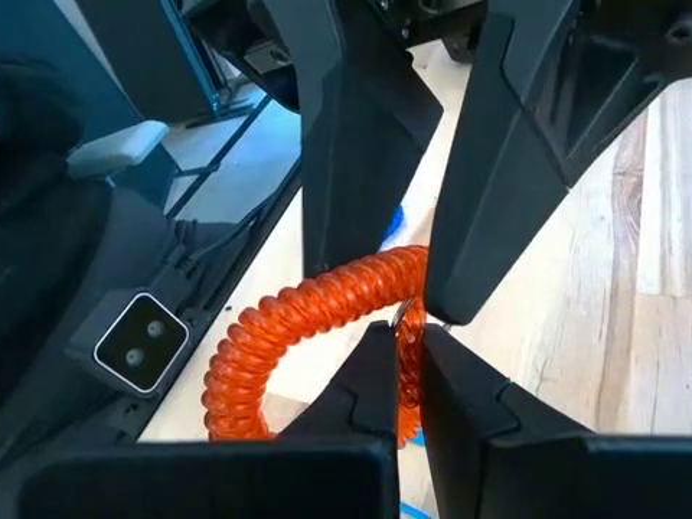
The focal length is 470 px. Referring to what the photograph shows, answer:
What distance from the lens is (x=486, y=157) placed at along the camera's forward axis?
0.08 m

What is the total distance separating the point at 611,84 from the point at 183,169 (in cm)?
239.4

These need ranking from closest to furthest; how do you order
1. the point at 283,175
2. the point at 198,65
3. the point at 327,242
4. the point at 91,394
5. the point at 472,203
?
1. the point at 472,203
2. the point at 327,242
3. the point at 91,394
4. the point at 283,175
5. the point at 198,65

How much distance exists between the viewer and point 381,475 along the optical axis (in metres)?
0.04

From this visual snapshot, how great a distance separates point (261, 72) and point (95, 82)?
7.076 feet

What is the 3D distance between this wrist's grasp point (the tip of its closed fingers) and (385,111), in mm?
58

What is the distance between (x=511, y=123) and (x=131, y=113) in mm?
2330

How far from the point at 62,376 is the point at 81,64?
5.938 ft

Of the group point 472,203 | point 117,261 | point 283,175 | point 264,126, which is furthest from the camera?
point 264,126

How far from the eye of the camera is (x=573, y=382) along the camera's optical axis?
0.19 metres

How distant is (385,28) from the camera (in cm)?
12.5

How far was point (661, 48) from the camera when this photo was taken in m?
0.09

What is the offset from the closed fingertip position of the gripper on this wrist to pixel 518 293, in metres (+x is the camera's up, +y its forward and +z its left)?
(0.001, 0.122, -0.070)

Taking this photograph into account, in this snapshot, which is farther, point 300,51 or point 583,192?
point 583,192

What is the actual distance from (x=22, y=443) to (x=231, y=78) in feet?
8.50

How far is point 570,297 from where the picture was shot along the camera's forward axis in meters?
0.22

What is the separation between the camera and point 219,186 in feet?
6.80

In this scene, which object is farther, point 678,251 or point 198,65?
point 198,65

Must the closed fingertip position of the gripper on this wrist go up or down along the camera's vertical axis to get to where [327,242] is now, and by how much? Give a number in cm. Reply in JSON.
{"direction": "up", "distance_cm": 2.2}

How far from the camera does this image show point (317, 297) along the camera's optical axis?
0.09 m

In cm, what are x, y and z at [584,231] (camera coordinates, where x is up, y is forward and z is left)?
(1.5, 24.0, -12.6)

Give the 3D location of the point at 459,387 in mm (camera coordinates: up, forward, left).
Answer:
(-20, 72, -18)

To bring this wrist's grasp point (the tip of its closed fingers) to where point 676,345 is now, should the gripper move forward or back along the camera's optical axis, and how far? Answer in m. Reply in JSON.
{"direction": "forward", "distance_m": 0.078}

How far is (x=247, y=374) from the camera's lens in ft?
0.28

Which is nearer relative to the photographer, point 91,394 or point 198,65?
point 91,394

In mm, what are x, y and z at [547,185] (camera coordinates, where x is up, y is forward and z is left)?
(14, 87, -38)

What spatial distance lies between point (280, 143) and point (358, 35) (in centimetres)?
210.5
